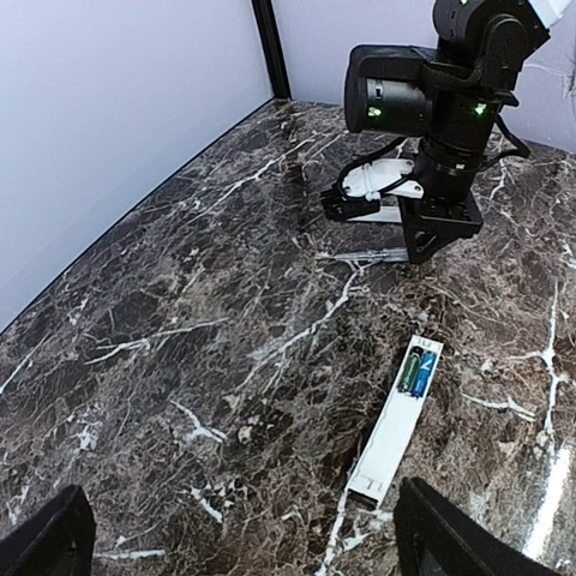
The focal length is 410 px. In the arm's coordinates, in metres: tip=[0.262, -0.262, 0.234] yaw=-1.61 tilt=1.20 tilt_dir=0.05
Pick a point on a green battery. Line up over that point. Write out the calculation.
Green battery: pixel (412, 363)
Spot straight below the gripper: (311, 572)
Error right in the image: about 0.101 m
Error up in the image: about 0.154 m
Image right, in the arm's axes = (cos(yaw), sin(yaw)) = (cos(-1.61), sin(-1.61)) = (-0.039, -0.999)
Image up, in the arm's axes = (-sin(yaw), cos(yaw)) = (0.999, -0.039)
Move = error right * image right + error up * image up = 0.101 * (-0.039, -0.999) + 0.154 * (0.999, -0.039) = (0.150, -0.107) m
New position = tip + move = (0.262, -0.262) + (0.150, -0.107) = (0.412, -0.369) m
Length of the move = sqrt(0.150^2 + (-0.107)^2) = 0.184 m
Lined up before moving (within 0.02 m)? 0.184 >= 0.02, so no
